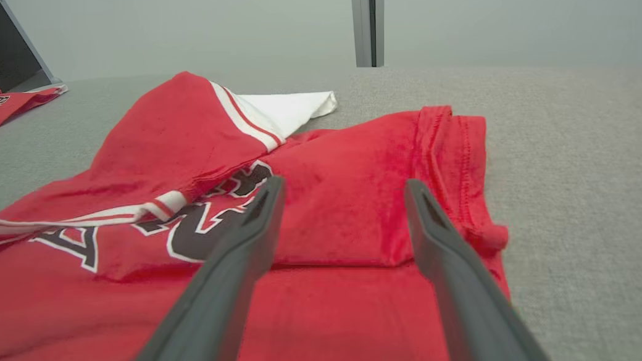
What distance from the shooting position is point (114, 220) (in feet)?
0.627

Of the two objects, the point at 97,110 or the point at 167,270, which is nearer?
the point at 167,270

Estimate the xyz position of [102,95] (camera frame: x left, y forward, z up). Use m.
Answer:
(0.301, 0.434, 0.118)

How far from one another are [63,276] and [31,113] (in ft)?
1.246

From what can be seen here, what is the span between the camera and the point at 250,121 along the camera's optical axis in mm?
240

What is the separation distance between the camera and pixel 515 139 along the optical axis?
8.75 inches

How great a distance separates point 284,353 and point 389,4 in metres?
0.655

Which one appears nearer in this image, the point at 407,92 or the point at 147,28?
the point at 407,92

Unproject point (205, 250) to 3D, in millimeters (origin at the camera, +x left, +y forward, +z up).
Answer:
(59, 162, -36)

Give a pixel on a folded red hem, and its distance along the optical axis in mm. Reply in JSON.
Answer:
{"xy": [350, 211], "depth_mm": 167}

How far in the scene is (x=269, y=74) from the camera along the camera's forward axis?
402 mm

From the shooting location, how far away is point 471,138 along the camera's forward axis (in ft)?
0.590

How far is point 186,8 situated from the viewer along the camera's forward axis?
2.342 ft

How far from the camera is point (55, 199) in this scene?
0.219 m

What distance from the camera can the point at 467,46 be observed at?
602 mm

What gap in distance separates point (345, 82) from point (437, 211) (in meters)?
0.293

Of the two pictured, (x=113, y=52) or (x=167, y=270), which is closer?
(x=167, y=270)
